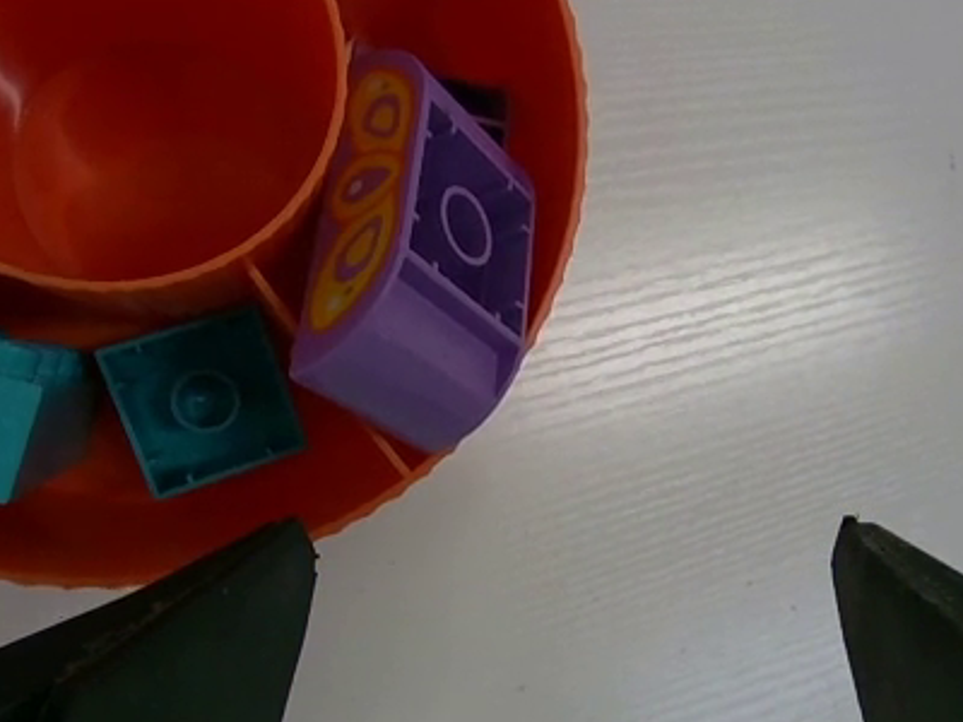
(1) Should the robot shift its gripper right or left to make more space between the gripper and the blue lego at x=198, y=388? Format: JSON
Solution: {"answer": "right"}
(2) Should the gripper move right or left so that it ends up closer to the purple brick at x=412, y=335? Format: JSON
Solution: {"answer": "left"}
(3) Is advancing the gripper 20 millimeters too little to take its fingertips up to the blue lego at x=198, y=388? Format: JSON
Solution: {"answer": true}
